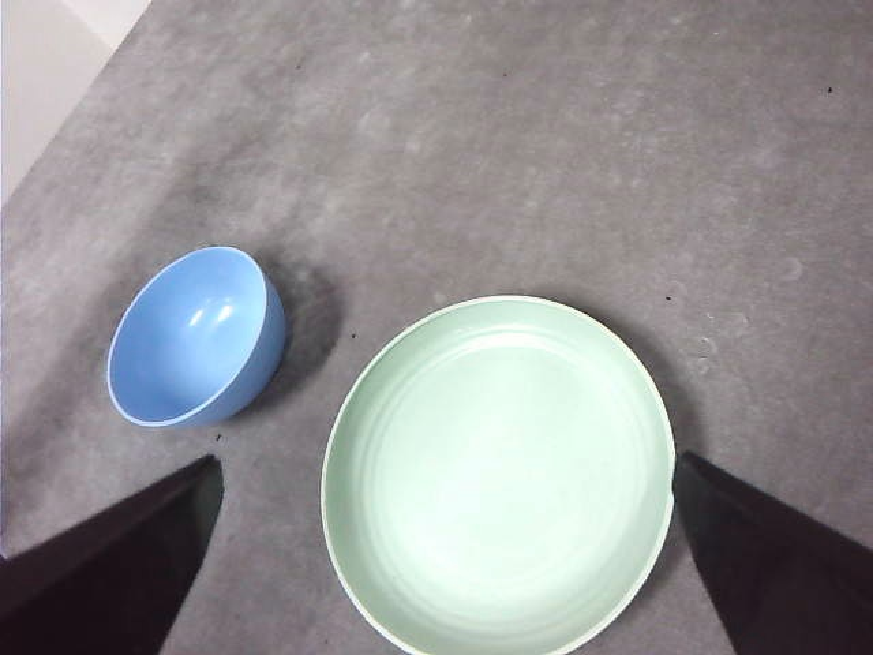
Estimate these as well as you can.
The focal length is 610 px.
[request] To get the bowl at pixel column 195, row 336 to the horizontal middle of the wrist-camera image, which way does it need to be moved sideways?
A) left
B) right
[reply] B) right
[request] Please say whether the plate at pixel column 498, row 471 appears left or right of the bowl at pixel column 195, row 336 in the photo.
A) right
B) left
[reply] A) right
[request] Vertically in the image, from the bowl at pixel column 195, row 336 to the plate at pixel column 498, row 471: up or down?
A) down
B) up
[reply] A) down
